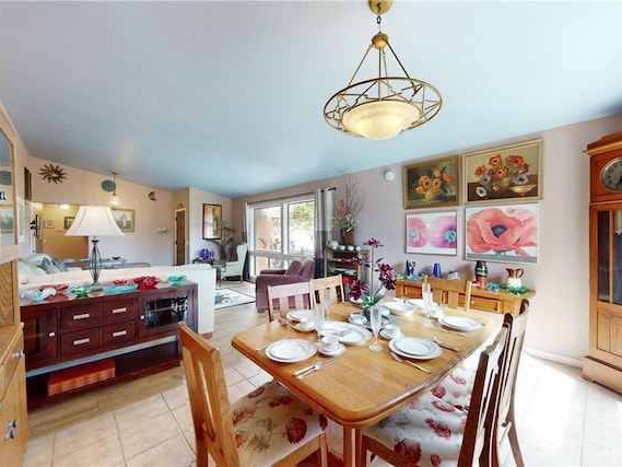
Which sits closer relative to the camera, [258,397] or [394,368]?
[394,368]

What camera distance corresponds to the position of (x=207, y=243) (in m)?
7.03

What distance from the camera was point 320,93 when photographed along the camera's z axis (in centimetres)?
230

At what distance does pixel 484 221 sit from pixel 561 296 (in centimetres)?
95

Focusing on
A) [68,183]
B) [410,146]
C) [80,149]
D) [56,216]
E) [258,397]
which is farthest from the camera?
[56,216]

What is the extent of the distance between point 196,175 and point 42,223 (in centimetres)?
415

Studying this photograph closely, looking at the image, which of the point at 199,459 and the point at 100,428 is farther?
the point at 100,428

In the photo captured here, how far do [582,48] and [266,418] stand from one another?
2.68 metres

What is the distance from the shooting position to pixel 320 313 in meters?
1.40

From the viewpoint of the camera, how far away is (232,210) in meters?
7.42

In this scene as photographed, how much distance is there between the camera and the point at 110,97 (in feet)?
9.12

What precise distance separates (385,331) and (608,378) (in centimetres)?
203

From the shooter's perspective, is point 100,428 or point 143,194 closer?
point 100,428

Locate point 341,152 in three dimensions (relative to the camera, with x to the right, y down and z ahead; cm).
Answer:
(43, -108, 352)

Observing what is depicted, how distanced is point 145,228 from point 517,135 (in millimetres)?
7941

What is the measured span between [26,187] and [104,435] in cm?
534

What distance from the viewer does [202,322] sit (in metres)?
3.08

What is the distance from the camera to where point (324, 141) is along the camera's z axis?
3.24 metres

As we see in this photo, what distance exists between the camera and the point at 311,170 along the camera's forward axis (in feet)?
14.1

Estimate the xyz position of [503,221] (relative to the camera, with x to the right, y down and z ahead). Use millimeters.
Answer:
(1999, -124, 2614)

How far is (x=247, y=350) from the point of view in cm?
129

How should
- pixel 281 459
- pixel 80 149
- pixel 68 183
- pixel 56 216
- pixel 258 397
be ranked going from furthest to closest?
pixel 56 216, pixel 68 183, pixel 80 149, pixel 258 397, pixel 281 459

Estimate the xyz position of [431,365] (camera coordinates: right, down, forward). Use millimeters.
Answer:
(513, 559, 1087)
